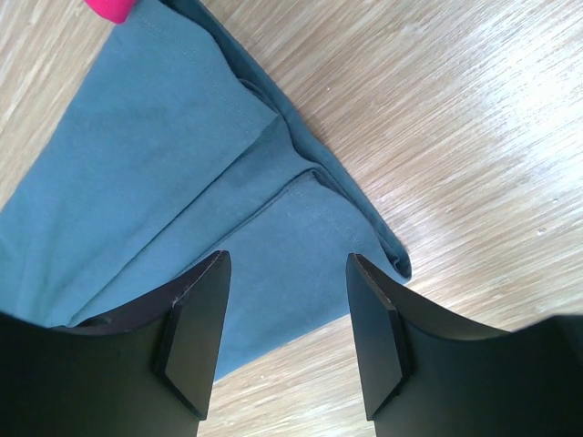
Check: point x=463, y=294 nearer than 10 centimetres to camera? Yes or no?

No

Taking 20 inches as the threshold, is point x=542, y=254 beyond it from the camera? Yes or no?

No

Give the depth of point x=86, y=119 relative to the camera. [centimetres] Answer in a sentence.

The distance from the camera to point x=86, y=119 is 25.4 centimetres.

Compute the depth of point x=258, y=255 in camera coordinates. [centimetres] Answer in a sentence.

Along the camera's viewing axis, point x=258, y=255 is 26.8 centimetres out.

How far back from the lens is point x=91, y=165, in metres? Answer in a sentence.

From where the picture was taken, point x=91, y=165 is about 0.271 metres away.

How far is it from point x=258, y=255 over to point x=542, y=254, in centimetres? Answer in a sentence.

A straight line from point x=258, y=255 to point x=542, y=254 would be 18.6 centimetres long.

